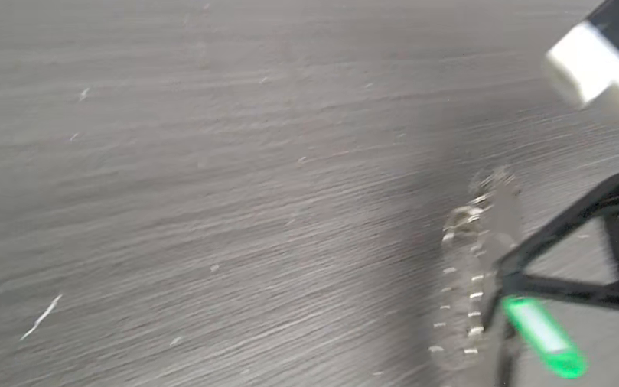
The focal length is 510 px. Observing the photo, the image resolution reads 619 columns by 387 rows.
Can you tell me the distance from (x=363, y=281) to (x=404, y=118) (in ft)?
0.460

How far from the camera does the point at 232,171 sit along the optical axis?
33.2cm

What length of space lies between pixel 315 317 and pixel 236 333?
4.8cm

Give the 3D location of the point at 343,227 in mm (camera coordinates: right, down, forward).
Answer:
(26, 21, 341)

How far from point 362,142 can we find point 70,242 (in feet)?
0.651

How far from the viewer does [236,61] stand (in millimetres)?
373

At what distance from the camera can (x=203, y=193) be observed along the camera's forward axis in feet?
1.047

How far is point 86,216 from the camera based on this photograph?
0.291 metres

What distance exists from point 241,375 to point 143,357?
1.96 inches

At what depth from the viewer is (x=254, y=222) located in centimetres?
32.1

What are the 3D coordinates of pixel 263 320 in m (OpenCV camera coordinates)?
(-0.023, 0.067, 0.297)

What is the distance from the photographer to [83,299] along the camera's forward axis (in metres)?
0.272

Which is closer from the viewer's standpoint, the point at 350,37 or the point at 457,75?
the point at 350,37

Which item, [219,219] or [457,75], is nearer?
[219,219]

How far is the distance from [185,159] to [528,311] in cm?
21.4

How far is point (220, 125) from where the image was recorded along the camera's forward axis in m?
0.344

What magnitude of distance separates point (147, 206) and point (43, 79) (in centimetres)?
9.3

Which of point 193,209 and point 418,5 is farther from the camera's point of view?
point 418,5

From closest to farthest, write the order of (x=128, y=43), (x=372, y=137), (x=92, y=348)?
(x=92, y=348) → (x=128, y=43) → (x=372, y=137)

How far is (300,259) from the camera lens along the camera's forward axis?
1.053 ft

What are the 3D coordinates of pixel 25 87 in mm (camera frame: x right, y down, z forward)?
(-157, -56, 312)

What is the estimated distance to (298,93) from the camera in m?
0.380

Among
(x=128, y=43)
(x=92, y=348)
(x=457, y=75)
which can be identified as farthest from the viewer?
(x=457, y=75)
